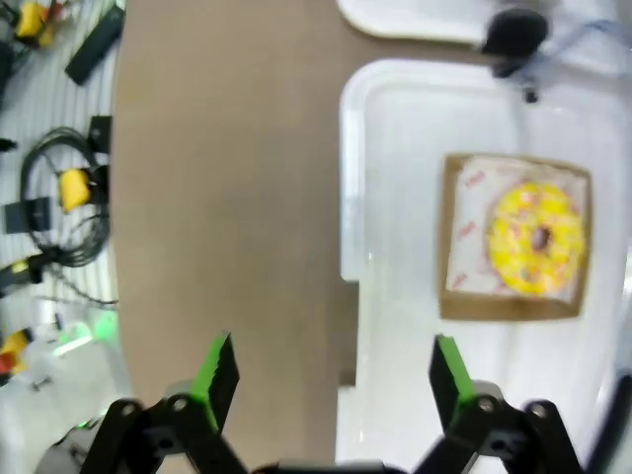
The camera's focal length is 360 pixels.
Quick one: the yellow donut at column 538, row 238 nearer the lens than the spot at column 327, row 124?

Yes.

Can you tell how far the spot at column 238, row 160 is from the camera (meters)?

About 0.312 m.

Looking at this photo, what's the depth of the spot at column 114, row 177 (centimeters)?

About 33.0 cm.

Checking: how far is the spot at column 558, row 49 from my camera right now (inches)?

About 9.5 in.

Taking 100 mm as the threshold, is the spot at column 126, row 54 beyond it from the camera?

Yes.

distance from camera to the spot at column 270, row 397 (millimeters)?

About 337 mm.

